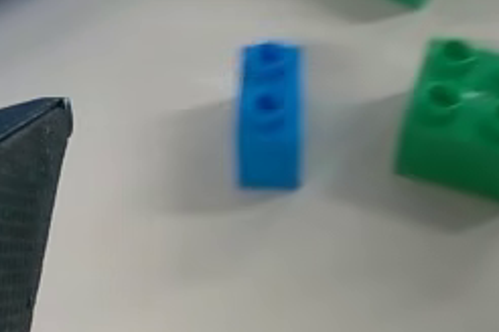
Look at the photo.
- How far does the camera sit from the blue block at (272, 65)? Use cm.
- 19.5cm
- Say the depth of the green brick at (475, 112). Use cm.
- 18.5cm
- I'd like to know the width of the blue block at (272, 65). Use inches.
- 0.6in
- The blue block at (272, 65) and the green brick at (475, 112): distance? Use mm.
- 49mm
